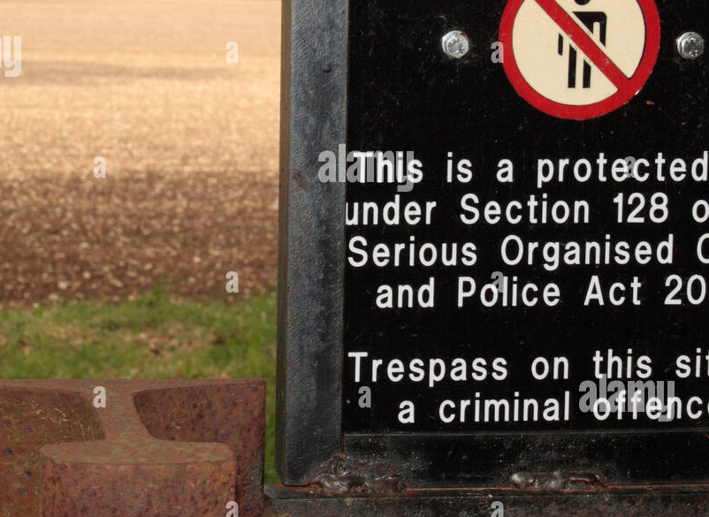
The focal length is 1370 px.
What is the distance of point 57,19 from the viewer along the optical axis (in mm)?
38542

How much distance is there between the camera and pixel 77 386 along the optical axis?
261 centimetres

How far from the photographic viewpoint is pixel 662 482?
2.55 metres

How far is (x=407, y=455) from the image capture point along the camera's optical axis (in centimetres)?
250

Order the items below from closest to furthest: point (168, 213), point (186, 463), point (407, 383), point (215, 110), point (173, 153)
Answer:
point (186, 463) → point (407, 383) → point (168, 213) → point (173, 153) → point (215, 110)

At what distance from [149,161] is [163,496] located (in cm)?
1035

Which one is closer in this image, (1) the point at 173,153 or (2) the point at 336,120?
(2) the point at 336,120

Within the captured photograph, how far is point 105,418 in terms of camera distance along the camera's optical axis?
2.41 meters

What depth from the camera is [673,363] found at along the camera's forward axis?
2535 mm

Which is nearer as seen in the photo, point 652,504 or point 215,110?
point 652,504

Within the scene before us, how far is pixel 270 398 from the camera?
454cm

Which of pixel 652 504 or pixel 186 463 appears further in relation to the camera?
pixel 652 504

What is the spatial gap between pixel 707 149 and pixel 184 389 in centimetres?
109

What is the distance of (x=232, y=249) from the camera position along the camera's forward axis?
7.98 m

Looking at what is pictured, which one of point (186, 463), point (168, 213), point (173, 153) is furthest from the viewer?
point (173, 153)

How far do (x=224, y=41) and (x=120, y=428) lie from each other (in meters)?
29.7

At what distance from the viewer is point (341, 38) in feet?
7.87

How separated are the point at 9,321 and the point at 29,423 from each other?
325cm

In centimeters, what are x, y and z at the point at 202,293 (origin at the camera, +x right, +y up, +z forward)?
(-76, -18, 687)

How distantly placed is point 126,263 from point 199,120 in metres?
8.53

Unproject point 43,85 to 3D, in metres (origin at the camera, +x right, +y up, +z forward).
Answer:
(-4.76, 2.66, 20.96)

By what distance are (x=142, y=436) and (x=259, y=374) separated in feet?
8.66

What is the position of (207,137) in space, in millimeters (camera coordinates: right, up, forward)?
(-1525, 1255, 14173)
